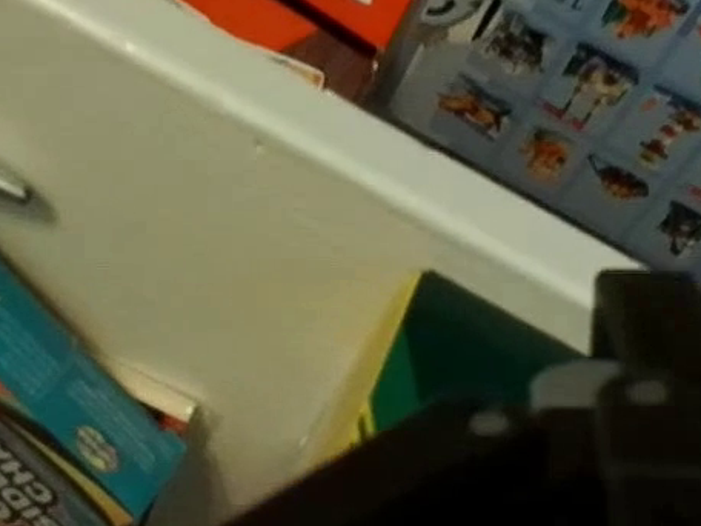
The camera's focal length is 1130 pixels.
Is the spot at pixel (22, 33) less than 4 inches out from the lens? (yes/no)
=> No
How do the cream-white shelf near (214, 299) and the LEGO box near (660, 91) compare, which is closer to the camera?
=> The cream-white shelf
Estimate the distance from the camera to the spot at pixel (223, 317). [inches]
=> Approx. 10.0 inches
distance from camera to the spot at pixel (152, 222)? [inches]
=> Approx. 9.5 inches
